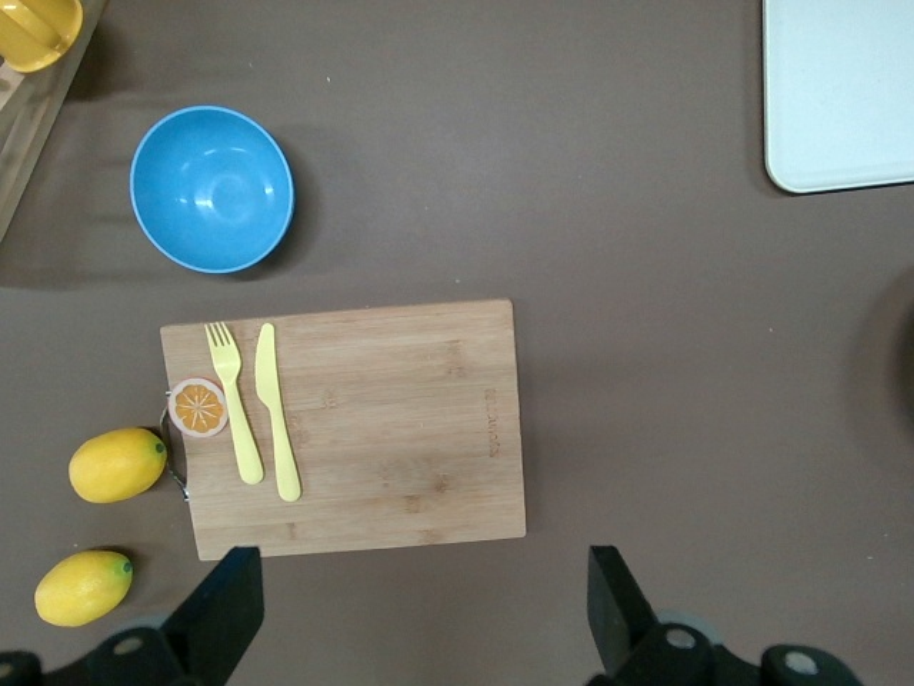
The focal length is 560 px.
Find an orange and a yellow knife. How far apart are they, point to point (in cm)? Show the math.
Orange: pixel (197, 413), depth ≈ 52.4 cm
Yellow knife: pixel (264, 363), depth ≈ 51.9 cm
Difference in the image plane ≈ 8.2 cm
Depth difference = 52.4 - 51.9 = 0.5 cm
Straight-line distance = √(difference in the image plane² + depth difference²) = √(8.2² + 0.5²) = 8.2 cm
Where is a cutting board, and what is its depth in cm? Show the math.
Pixel: (402, 393)
Edge pixels: (183, 441), (518, 418)
Apparent size = √((518 - 183)² + (441 - 418)²) = 336 px
Physical size ≈ 32.4 cm
Depth = focal length × physical size / apparent size = 560 × 32.4 / 336 = 54.0 cm
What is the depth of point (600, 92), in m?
0.50
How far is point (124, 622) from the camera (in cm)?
57.5
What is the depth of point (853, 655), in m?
0.59
